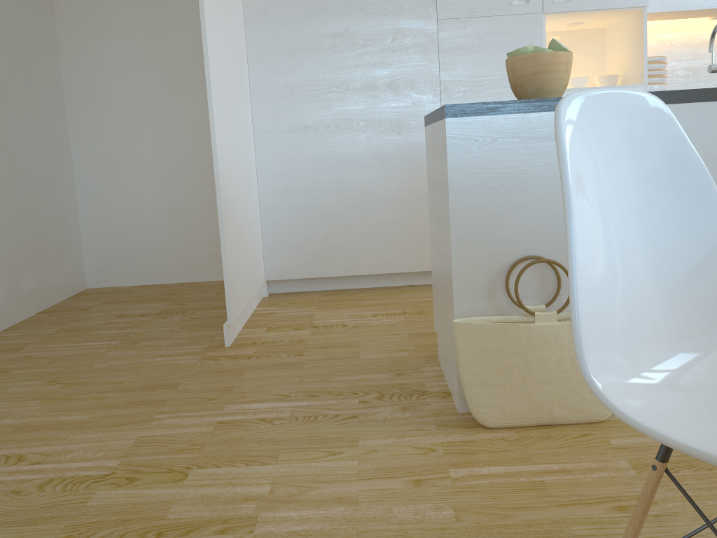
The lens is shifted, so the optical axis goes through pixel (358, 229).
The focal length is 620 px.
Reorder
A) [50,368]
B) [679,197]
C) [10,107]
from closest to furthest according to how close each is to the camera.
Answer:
[679,197] < [50,368] < [10,107]

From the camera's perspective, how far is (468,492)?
149cm

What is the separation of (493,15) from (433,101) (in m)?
0.59

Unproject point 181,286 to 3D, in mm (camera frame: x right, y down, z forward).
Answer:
(-1199, 386, 4202)

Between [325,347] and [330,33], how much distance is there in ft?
6.03

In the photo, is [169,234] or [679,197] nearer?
[679,197]

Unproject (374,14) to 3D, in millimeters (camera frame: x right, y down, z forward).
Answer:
(90, -1226, 3528)

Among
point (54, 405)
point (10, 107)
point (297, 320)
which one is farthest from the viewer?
point (10, 107)

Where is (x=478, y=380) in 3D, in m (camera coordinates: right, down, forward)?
(0.35, 0.44, 1.79)

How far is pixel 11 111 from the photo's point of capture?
11.6 feet

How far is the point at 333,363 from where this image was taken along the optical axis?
97.3 inches

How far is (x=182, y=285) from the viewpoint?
4.25 m

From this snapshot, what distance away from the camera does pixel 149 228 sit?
169 inches

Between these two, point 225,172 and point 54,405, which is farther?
point 225,172

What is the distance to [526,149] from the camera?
6.02 feet

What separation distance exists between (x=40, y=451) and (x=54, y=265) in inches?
91.7

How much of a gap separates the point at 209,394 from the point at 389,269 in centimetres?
169

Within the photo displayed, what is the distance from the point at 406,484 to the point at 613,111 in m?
1.04

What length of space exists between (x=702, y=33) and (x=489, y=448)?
3.62 meters

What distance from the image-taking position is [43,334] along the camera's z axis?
10.5 ft

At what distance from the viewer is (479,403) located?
1797mm

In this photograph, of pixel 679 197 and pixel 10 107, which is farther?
pixel 10 107

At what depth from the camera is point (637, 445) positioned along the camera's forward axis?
5.47ft
